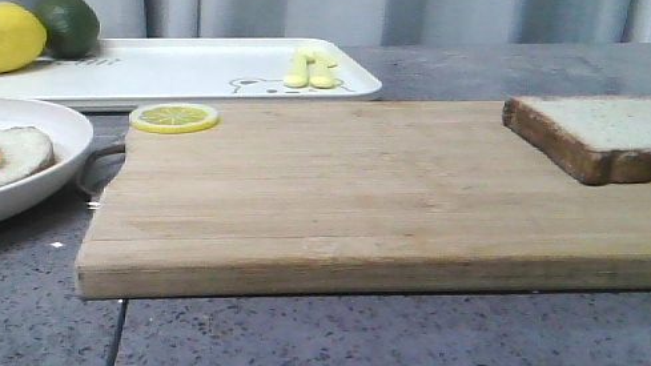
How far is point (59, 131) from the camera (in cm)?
40.4
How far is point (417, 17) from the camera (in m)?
0.875
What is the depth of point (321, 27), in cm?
82.9
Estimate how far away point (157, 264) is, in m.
0.255
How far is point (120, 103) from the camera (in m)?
0.498
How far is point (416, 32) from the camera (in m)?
0.882
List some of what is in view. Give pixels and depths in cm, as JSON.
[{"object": "white bread slice", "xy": [595, 152], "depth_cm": 32.1}, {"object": "green lime", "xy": [73, 25], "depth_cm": 65.7}, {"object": "lemon slice", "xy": [200, 119], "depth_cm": 41.2}]
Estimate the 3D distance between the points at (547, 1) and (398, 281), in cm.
78.1
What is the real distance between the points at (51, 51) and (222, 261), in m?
0.492
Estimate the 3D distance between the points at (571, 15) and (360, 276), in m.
0.751
